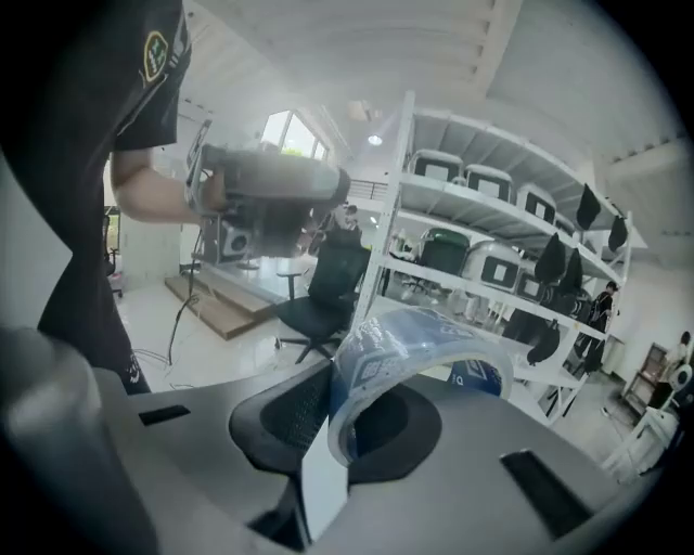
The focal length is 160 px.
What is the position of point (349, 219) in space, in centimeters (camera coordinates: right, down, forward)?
(4.4, -110.1, 290.0)

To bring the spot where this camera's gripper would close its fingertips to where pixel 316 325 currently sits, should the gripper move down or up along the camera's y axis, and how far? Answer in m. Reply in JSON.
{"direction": "down", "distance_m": 0.255}

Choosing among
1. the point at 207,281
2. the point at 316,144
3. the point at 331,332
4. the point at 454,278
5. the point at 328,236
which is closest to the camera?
the point at 454,278

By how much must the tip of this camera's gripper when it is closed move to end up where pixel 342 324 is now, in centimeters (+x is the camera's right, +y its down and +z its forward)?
(-3.2, 28.6, 109.9)

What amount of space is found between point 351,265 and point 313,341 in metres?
0.741

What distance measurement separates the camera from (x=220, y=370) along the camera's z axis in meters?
0.936

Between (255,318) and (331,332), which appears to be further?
(255,318)

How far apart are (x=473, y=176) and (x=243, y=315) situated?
80.85 inches

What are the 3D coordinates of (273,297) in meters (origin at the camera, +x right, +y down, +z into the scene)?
(-0.795, 0.195, 1.684)

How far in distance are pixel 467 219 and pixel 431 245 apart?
0.438m

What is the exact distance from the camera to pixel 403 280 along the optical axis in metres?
4.039

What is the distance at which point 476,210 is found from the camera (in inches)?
28.63

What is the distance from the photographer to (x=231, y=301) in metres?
1.447

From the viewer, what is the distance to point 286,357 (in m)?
1.268

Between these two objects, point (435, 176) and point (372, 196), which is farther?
point (372, 196)

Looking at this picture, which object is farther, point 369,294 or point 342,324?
point 342,324

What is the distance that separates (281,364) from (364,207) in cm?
609.9

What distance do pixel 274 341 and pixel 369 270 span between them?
1.149m

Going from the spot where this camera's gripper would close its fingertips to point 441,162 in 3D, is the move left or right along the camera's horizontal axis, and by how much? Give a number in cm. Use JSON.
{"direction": "right", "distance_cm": 50.9}

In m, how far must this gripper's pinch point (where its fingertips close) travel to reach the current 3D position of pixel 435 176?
0.975

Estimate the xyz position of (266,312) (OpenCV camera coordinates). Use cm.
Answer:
(-81.7, 33.5, 154.0)

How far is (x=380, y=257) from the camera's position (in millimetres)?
784

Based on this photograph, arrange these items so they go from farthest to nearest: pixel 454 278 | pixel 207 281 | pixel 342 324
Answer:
pixel 207 281 > pixel 342 324 > pixel 454 278

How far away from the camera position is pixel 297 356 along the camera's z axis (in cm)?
130.8

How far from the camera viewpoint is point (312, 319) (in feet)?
3.701

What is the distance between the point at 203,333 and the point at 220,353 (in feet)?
1.073

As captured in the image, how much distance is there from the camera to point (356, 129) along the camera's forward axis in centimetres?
411.3
